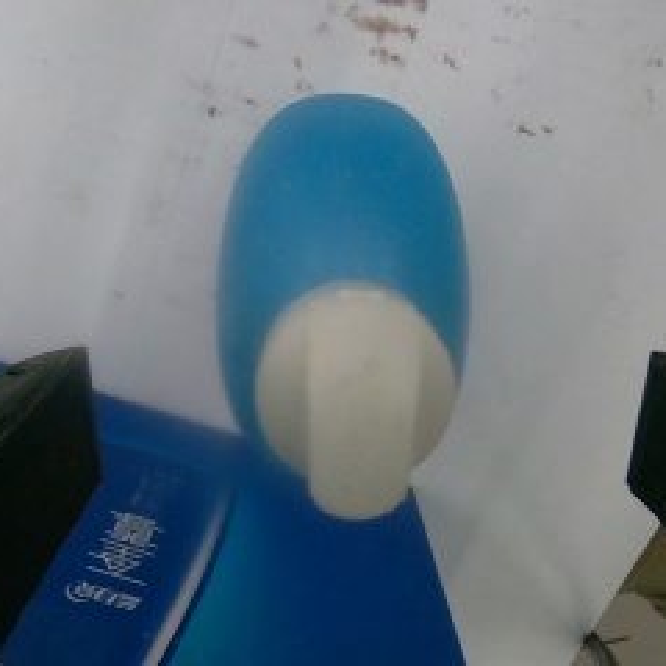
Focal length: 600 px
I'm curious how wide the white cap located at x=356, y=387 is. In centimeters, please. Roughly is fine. 3 centimeters.
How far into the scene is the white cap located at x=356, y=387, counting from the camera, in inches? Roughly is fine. 4 inches.
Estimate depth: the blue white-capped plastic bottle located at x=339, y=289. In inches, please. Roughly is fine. 4 inches.
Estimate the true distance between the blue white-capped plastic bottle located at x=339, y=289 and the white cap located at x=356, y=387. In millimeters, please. 18 millimeters.
